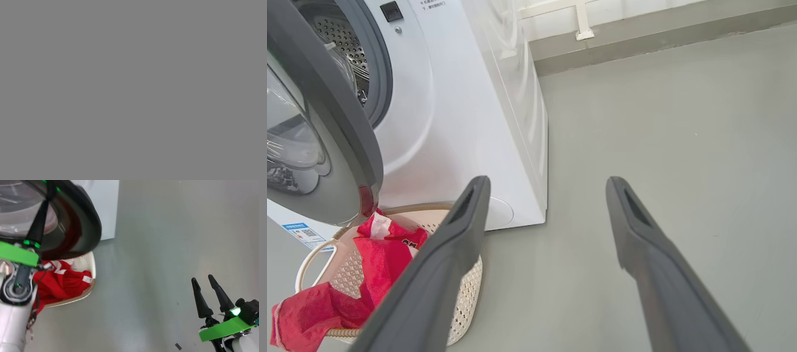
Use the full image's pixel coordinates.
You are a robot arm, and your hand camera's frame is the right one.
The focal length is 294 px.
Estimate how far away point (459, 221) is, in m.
0.09
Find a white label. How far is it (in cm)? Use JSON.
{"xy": [380, 226], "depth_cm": 58.9}
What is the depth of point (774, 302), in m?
0.44
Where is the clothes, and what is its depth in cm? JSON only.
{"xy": [377, 269], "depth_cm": 51.9}
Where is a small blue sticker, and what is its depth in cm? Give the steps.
Location: (300, 231)
Edge pixels: (291, 224), (319, 245)
Span in pixels = sqrt((319 - 291)^2 + (245 - 224)^2) = 35 px
Physical span ≈ 8.0 cm
Depth = focal length * physical span / span in pixels = 294 * 8.0 / 35 = 67.2 cm
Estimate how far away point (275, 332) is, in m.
0.41
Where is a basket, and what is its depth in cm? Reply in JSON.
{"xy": [344, 275], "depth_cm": 57.2}
